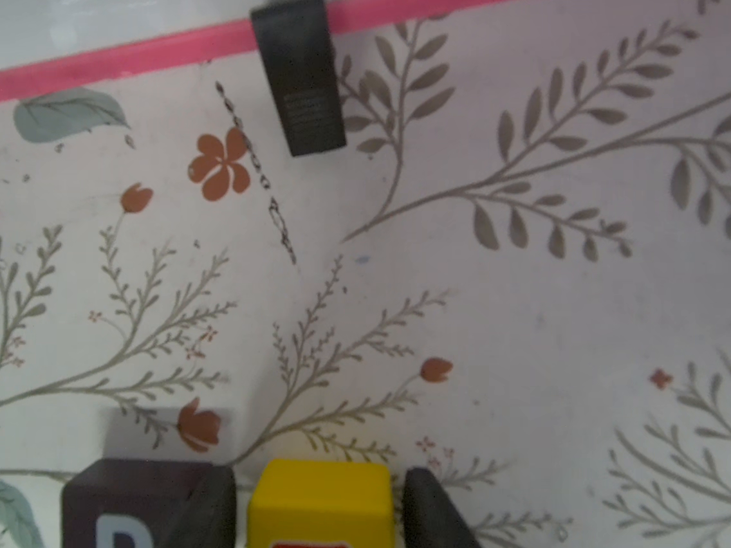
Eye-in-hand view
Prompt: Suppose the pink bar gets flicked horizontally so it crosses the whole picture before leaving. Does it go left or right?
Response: right

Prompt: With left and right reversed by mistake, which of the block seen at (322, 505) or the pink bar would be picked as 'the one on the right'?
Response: the pink bar

